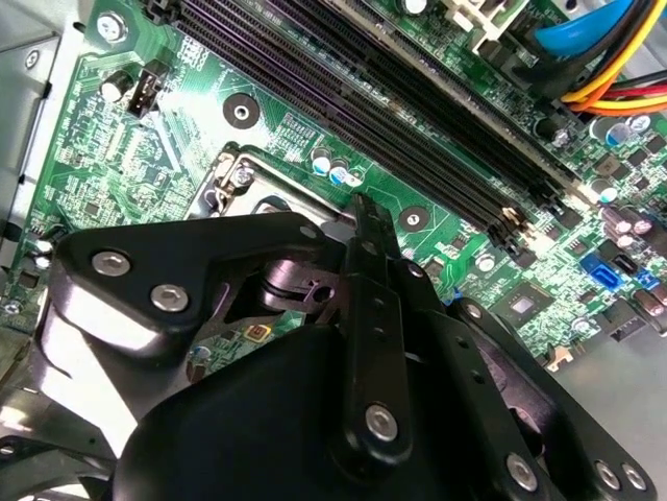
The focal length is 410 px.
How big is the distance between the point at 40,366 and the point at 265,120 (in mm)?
95

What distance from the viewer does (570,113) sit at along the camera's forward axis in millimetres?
117

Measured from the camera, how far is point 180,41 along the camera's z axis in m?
0.124

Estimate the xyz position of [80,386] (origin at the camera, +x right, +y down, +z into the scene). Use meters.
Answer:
(-0.044, 0.024, 0.072)

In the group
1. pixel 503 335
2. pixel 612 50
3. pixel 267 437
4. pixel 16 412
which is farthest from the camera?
pixel 16 412

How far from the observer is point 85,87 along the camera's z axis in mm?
131

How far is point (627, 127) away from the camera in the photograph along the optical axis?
0.135m

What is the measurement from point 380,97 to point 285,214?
0.053 meters

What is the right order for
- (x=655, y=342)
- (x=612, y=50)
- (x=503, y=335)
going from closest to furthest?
(x=612, y=50)
(x=503, y=335)
(x=655, y=342)

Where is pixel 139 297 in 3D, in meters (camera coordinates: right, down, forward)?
(-0.032, 0.009, 0.069)

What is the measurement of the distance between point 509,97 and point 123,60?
124mm

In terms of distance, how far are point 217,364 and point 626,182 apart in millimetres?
197

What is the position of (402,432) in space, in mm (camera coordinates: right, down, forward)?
(11, 29, 65)

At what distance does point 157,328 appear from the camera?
0.219 ft

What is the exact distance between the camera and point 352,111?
133mm

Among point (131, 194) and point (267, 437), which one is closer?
point (267, 437)

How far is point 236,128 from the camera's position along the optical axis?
140 millimetres

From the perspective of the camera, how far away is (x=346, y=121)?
5.30 inches

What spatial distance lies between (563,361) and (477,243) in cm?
8.9

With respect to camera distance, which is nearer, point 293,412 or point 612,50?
point 293,412

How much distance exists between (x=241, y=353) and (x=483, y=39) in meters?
0.167

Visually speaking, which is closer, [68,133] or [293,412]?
[293,412]

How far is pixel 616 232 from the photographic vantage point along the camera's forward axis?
0.155 metres
